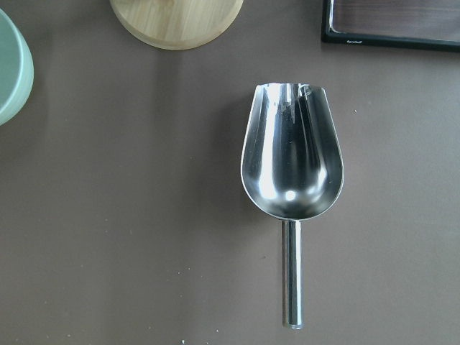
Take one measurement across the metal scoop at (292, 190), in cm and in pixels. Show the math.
Real size ≈ 23.7 cm
Endpoints: (292, 84), (292, 328)
Size in the image = 328 - 84 = 244 px
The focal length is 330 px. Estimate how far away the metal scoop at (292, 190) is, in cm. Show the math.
Distance = focal length · real size / size in the image = 330 · 23.7 / 244 = 32.1 cm
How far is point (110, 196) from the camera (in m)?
0.354
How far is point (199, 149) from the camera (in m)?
0.356
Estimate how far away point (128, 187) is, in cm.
35.4
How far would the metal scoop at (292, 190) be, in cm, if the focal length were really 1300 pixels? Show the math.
Distance = focal length · real size / size in the image = 1300 · 23.7 / 244 = 126.3 cm
